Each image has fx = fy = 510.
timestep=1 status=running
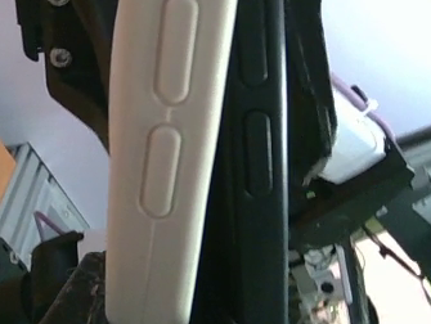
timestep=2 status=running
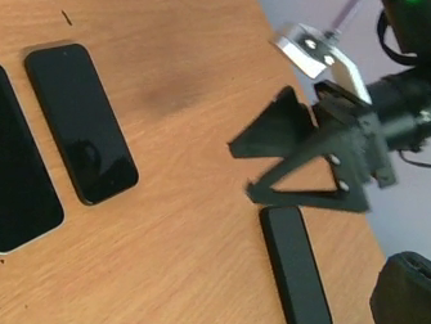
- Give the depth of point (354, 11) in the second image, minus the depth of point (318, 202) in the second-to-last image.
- 0.298 metres
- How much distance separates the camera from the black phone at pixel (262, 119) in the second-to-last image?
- about 0.070 metres
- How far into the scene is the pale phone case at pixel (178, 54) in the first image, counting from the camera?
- about 0.052 metres
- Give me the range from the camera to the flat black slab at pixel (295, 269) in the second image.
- about 0.613 metres
